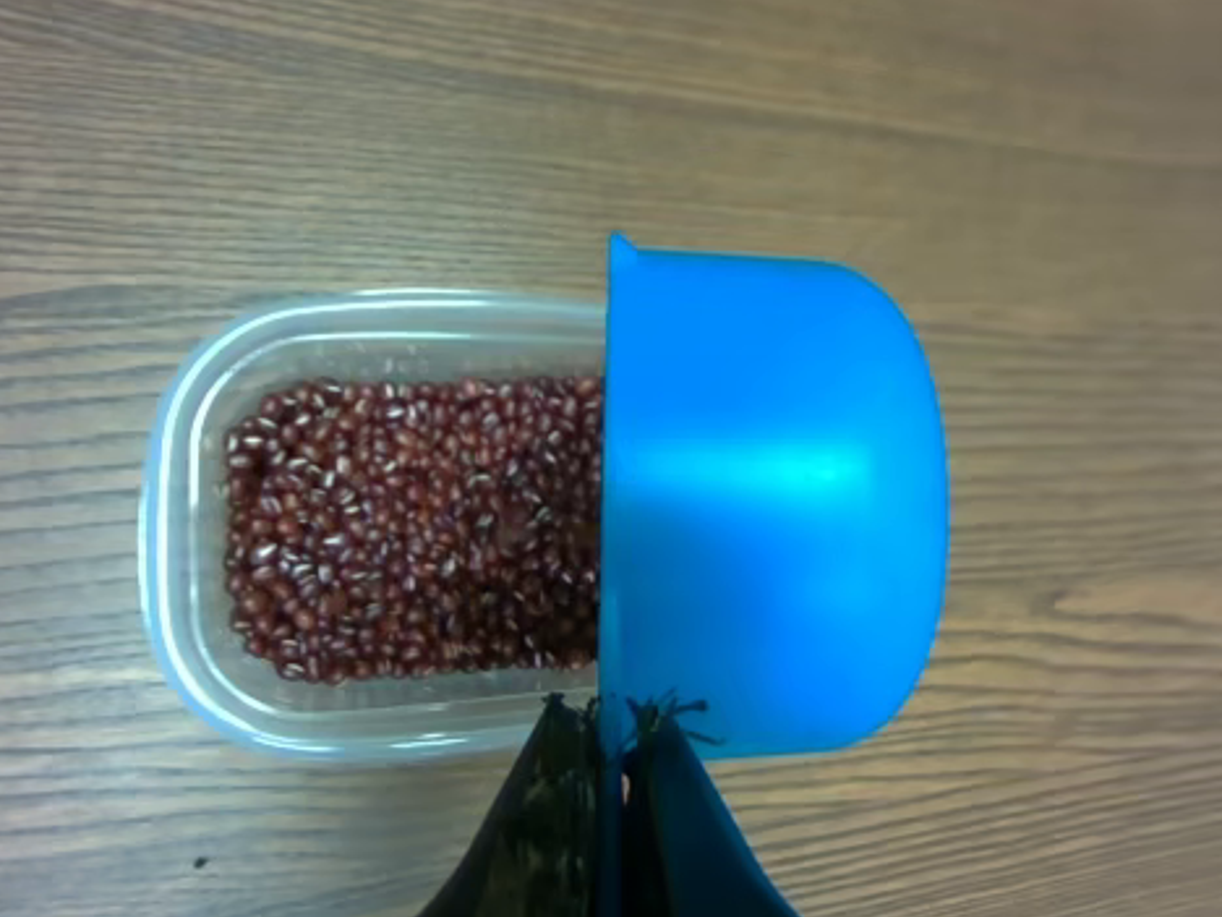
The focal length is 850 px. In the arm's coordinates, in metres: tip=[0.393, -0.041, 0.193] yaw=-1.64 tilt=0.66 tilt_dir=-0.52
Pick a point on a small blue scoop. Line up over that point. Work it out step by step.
Small blue scoop: pixel (774, 437)
Spot straight below the gripper: (452, 645)
Offset right in the picture ≈ 0.019 m
Offset up in the picture ≈ 0.037 m
Picture right, in the arm's axes = (cos(yaw), sin(yaw)) = (cos(-1.64), sin(-1.64)) = (-0.069, -0.998)
Picture up, in the arm's axes = (-sin(yaw), cos(yaw)) = (0.998, -0.069)
Move = offset right * picture right + offset up * picture up = 0.019 * (-0.069, -0.998) + 0.037 * (0.998, -0.069) = (0.036, -0.022) m
New position = tip + move = (0.393, -0.041) + (0.036, -0.022) = (0.429, -0.063) m
Length of the move = sqrt(0.036^2 + (-0.022)^2) = 0.042 m
Lined up to begin with (within 0.02 m)? 0.042 >= 0.02, so no
